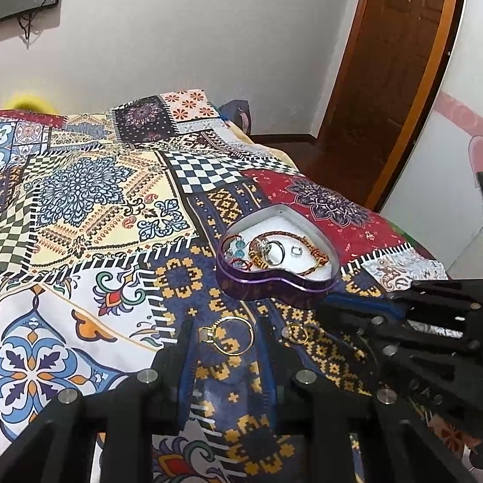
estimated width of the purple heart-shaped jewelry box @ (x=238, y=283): 3.9 inches
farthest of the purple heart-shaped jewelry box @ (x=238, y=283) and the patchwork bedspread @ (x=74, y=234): The patchwork bedspread
